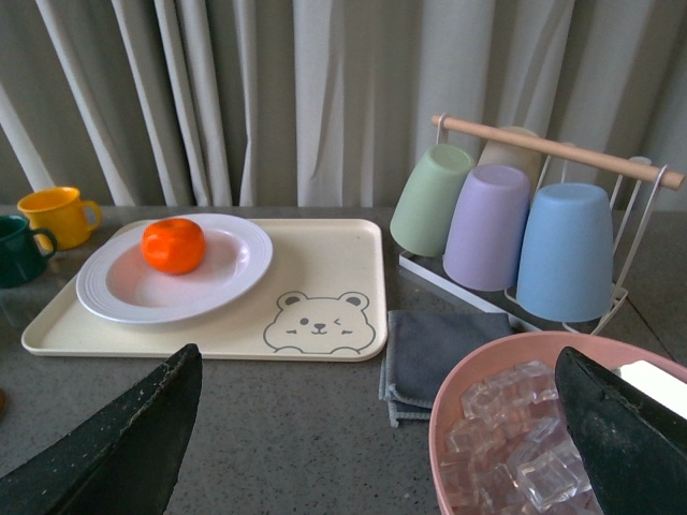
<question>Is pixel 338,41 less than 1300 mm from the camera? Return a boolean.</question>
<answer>True</answer>
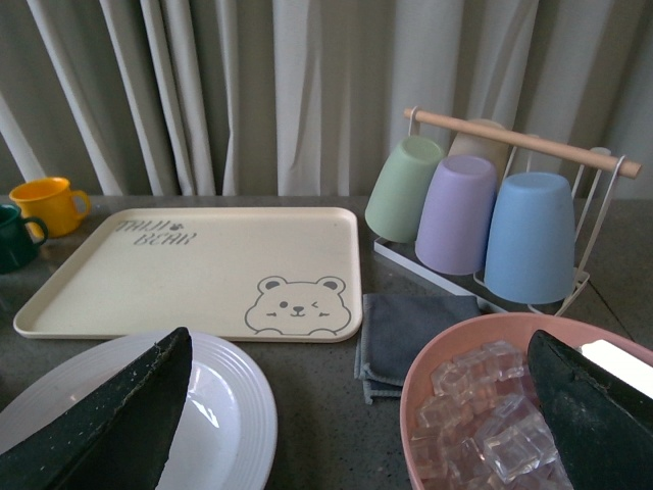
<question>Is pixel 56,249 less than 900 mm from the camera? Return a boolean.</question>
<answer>True</answer>
